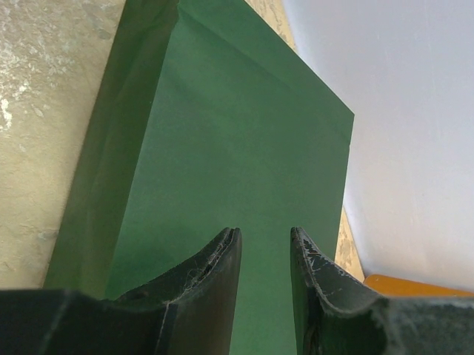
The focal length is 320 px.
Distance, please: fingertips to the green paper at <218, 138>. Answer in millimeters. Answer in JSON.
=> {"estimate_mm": 83}
